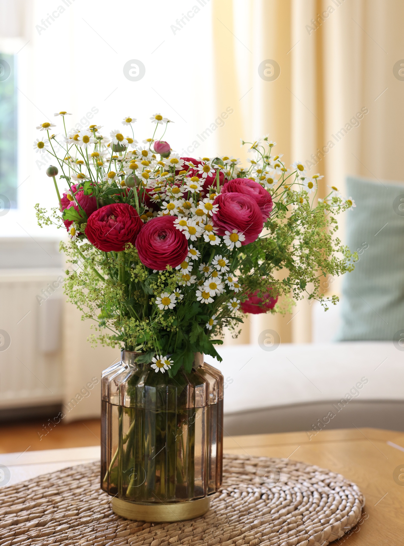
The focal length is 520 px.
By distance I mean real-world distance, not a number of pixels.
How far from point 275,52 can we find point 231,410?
68.6 inches

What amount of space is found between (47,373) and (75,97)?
1240 mm

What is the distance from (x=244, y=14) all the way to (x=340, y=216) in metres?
1.02

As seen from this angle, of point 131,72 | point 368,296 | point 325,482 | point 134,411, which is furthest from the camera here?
point 131,72

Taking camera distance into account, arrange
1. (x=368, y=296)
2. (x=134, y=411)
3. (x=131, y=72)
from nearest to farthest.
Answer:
(x=134, y=411) → (x=368, y=296) → (x=131, y=72)

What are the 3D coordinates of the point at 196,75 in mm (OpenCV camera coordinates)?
(-27, -897, 2383)

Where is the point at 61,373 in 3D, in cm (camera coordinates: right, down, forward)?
(-64, 46, 240)

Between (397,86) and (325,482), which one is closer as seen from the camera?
(325,482)

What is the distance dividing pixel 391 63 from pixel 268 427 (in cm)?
195

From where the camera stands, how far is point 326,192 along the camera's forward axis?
96.1 inches

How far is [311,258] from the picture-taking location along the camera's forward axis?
662 mm

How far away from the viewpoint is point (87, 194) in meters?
0.61

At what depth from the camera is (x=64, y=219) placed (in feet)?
2.02

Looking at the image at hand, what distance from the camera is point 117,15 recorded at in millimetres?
2350

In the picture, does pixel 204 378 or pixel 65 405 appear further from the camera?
pixel 65 405

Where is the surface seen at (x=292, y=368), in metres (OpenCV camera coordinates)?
(0.24, 0.25, 1.37)

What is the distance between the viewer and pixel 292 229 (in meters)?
0.66

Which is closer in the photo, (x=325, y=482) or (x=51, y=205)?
(x=325, y=482)

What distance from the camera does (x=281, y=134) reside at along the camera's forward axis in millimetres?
2404

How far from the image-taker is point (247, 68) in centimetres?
236

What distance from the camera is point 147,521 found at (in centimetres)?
66

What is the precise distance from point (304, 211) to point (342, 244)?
177 cm

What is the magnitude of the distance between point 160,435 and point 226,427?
24.8 inches
